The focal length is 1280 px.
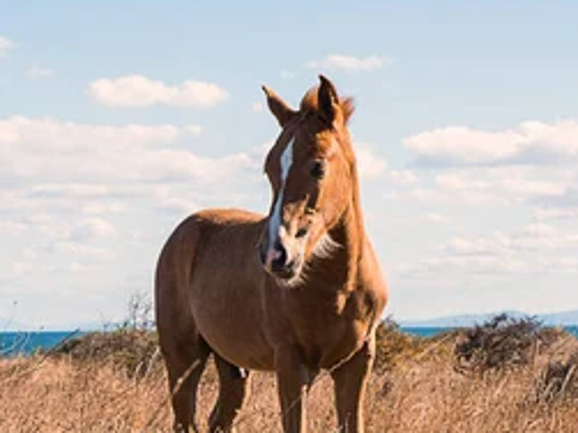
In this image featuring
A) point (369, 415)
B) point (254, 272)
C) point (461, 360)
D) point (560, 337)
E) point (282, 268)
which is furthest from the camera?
point (560, 337)

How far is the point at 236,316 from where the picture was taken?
745cm

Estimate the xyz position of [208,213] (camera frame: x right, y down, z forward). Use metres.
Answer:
(-0.54, -0.02, 8.65)

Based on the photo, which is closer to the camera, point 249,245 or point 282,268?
point 282,268

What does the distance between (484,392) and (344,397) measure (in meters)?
4.71

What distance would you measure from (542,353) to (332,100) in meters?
11.7

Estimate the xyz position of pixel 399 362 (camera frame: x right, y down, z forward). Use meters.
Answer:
(1.33, 1.77, 15.64)

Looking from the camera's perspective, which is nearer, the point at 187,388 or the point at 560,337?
the point at 187,388

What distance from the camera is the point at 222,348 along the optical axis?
7714 mm

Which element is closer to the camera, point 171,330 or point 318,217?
point 318,217

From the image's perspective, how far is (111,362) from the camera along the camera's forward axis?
56.3 ft

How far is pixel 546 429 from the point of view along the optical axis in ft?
27.5

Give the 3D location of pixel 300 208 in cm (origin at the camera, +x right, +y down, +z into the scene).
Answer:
(5, -4, 616)

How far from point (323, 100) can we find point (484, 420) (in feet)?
11.6

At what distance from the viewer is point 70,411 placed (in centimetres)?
1032

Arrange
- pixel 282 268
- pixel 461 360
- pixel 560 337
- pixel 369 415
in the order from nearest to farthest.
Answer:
1. pixel 282 268
2. pixel 369 415
3. pixel 461 360
4. pixel 560 337

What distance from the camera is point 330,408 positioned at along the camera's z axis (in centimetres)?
991

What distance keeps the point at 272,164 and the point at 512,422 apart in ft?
12.4

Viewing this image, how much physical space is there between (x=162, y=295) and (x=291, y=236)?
2631 mm

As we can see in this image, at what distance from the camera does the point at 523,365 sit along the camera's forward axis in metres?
17.7

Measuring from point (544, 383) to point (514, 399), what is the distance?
1.35m

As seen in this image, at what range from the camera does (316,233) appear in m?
6.29

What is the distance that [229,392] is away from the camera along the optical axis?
8.01 metres
